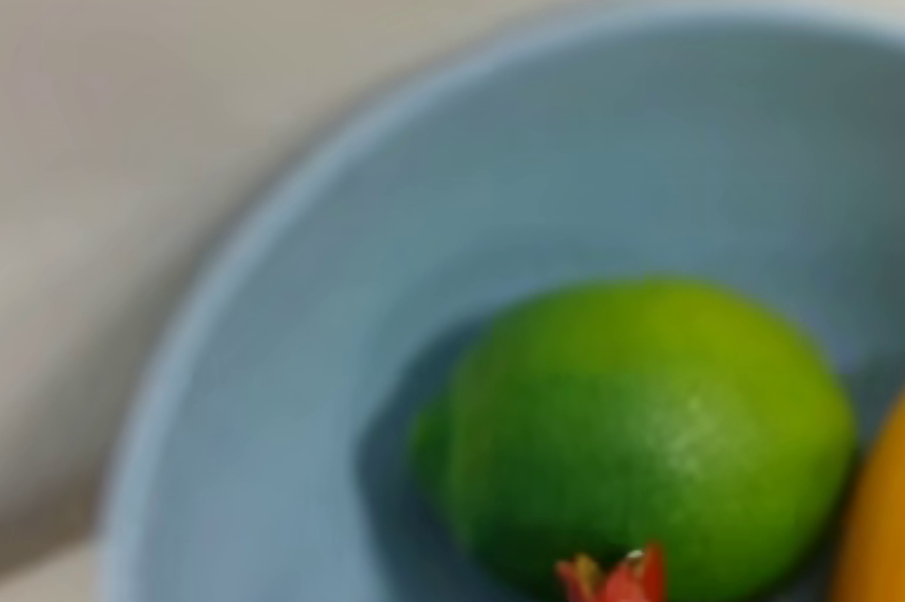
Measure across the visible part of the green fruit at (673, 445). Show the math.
True size: about 8.3 cm
Endpoints: (420, 415), (850, 466)
Size in pixels = sqrt((850 - 420)^2 + (466 - 415)^2) = 433 px
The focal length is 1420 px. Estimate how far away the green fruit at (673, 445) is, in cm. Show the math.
Depth = focal length * true size / size in pixels = 1420 * 8.3 / 433 = 27.2 cm
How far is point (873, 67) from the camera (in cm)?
26.6
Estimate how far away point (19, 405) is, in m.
0.272
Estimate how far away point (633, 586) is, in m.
0.232
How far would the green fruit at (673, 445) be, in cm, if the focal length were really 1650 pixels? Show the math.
Depth = focal length * true size / size in pixels = 1650 * 8.3 / 433 = 31.6 cm
